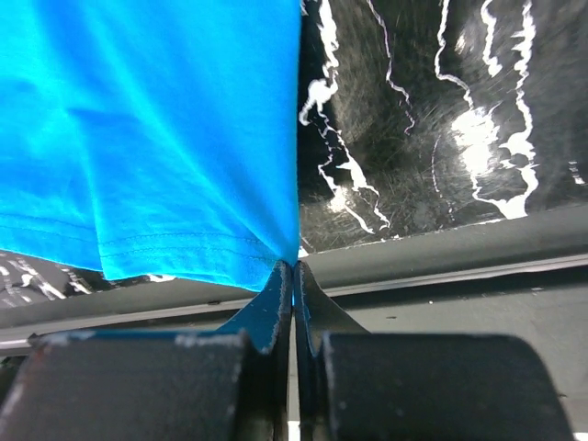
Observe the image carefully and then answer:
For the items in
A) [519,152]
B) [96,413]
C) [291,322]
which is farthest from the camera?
[519,152]

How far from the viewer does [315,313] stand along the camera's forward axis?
92mm

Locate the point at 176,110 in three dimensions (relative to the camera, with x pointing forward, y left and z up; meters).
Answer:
(0.153, 0.051, 0.048)

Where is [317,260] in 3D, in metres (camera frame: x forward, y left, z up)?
(0.202, -0.011, -0.020)

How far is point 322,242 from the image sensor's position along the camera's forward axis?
0.191m

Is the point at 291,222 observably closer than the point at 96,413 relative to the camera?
No

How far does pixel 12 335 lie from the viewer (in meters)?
0.375

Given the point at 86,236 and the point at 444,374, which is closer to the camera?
the point at 444,374

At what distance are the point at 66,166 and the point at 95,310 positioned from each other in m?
0.165

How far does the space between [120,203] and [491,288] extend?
0.190 meters

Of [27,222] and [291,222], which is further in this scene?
[27,222]

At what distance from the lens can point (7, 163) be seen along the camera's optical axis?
190 mm

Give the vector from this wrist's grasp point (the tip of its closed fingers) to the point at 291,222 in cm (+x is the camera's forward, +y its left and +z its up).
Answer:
(0.6, 0.1, 2.0)

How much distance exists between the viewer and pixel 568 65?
121 mm

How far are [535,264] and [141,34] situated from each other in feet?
0.671

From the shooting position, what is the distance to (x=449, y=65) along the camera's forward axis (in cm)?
13.0

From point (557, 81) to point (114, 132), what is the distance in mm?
184

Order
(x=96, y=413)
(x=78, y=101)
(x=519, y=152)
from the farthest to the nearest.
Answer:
(x=78, y=101) > (x=519, y=152) > (x=96, y=413)

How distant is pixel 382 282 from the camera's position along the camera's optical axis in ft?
0.666

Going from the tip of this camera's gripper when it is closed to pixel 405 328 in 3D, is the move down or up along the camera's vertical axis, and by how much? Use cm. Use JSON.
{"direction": "down", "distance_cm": 4.1}

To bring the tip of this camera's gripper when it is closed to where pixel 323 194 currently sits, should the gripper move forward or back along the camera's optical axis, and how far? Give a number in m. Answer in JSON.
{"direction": "forward", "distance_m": 0.026}

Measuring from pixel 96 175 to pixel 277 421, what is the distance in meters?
0.157

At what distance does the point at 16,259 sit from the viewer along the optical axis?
28.4 cm

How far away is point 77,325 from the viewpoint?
33.3 centimetres

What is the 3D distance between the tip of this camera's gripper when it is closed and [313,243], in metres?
0.047

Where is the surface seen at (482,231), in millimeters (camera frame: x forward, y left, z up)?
(165, -85, -3)

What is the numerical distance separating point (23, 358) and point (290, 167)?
15.48 inches
